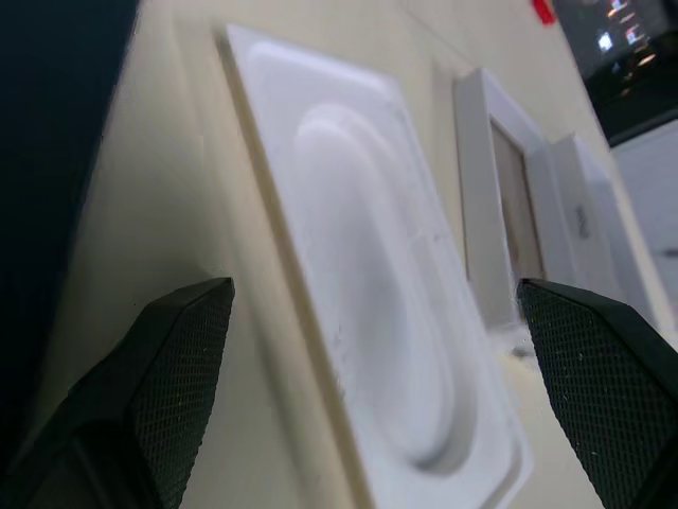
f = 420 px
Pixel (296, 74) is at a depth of 15.7 centimeters.
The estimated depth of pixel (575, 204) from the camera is 34.3 centimeters.
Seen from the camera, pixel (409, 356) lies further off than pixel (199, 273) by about 4.5 centimeters.
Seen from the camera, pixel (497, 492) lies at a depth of 15.8 centimeters.
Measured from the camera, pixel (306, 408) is 11.4 centimeters away.
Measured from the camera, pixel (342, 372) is 12.4 centimeters away.
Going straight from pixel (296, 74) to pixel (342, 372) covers 11.0 centimeters.
